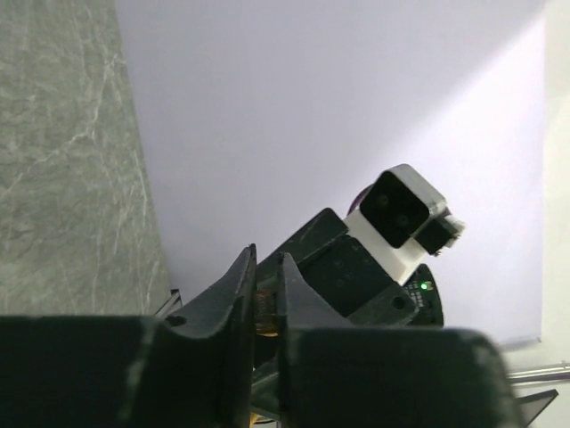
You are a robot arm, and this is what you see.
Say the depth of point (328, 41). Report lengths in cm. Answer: 70.3
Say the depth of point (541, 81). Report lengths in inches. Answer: 27.7
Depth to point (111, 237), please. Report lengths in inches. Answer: 21.3
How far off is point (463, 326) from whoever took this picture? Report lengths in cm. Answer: 79.2
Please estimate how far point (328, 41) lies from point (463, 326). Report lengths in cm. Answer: 69.2
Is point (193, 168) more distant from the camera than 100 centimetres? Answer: No.
